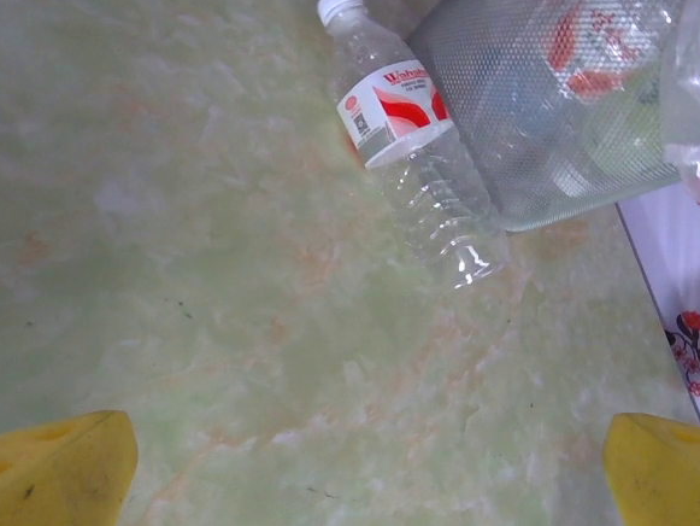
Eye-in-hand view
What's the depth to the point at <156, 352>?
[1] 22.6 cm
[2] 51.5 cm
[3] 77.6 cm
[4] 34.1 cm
[1]
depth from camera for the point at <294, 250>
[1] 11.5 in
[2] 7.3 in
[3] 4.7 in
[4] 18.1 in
[1]
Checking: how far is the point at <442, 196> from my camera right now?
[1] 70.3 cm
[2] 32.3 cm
[2]
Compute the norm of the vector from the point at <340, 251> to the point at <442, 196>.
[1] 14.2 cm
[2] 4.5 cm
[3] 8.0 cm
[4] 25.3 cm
[3]
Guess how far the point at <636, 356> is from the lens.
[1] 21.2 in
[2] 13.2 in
[1]
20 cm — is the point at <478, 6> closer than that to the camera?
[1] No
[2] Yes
[1]
